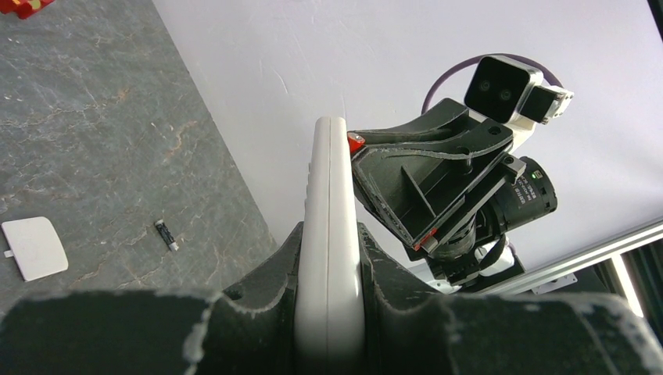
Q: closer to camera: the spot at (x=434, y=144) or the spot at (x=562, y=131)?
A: the spot at (x=434, y=144)
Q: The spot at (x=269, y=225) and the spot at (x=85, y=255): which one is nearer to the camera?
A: the spot at (x=85, y=255)
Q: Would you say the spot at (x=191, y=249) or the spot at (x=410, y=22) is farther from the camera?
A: the spot at (x=410, y=22)
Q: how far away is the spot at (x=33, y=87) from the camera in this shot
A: 33.2 cm
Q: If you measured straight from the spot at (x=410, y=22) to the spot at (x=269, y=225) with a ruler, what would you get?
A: 56.7 cm
